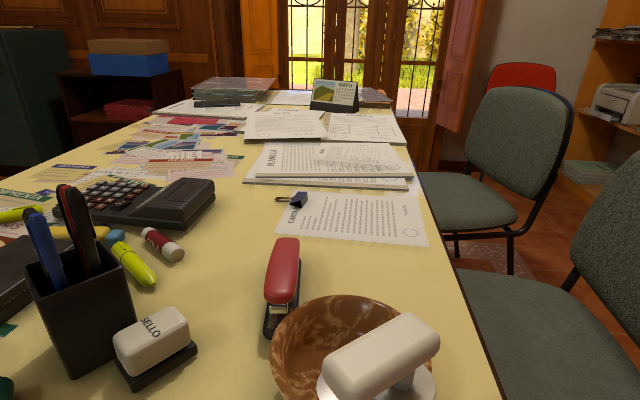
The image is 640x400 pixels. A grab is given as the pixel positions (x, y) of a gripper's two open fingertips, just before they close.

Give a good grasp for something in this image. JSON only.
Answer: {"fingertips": [[120, 397], [191, 325]]}

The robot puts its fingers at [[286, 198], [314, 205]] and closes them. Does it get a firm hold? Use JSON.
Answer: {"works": true}

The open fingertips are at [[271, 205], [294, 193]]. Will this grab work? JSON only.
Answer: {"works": false, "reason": "misses"}

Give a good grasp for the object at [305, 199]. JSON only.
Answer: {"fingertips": [[288, 199], [311, 204]]}

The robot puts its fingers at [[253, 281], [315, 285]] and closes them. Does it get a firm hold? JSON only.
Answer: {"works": true}

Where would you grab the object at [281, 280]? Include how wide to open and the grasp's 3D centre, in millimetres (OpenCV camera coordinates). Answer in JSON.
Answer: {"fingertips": [[260, 279], [309, 280]], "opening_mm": 52, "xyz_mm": [-37, 84, 376]}

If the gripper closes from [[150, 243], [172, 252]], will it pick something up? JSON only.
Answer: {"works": false, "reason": "too_narrow"}

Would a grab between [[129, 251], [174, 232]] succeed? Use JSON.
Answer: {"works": false, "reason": "blocked"}

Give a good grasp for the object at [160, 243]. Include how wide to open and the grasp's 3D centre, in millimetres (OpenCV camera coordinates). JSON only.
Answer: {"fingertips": [[146, 254], [175, 241]], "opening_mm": 39, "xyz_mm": [-199, 60, 452]}

